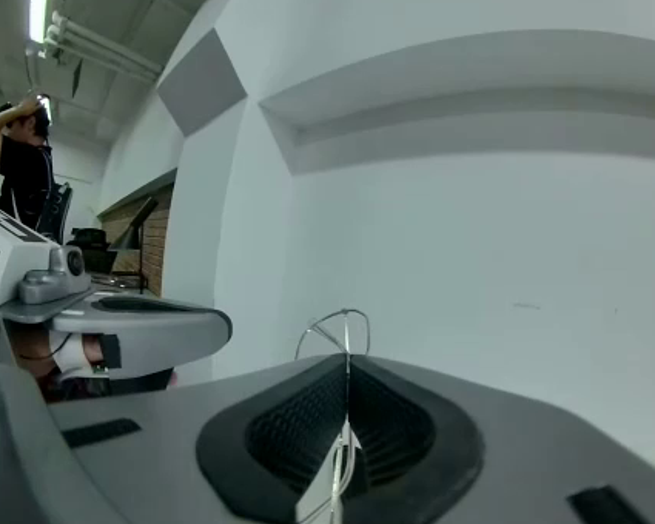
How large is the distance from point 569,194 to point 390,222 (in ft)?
1.151

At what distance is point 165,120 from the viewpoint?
1.149 metres

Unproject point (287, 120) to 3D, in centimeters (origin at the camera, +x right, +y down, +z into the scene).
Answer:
(-12.2, -39.8, 59.8)

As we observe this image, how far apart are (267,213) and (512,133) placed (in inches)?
23.15

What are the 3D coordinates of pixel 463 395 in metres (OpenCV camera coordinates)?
(0.043, 0.045, 0.063)

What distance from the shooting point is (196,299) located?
551 mm

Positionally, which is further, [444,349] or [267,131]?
[267,131]

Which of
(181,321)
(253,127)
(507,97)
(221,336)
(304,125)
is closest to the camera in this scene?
(181,321)

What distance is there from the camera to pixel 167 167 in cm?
97.7

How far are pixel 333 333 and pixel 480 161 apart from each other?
48.9 centimetres

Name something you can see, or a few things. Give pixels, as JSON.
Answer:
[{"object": "wire glasses", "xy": [332, 330]}]

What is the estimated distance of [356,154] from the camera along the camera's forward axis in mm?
524

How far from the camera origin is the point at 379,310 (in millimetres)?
476

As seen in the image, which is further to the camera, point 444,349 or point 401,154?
point 401,154

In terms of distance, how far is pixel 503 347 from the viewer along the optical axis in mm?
334

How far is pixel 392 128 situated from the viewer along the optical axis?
472 millimetres

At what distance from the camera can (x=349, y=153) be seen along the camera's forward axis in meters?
0.537

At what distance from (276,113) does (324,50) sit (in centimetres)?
21.4
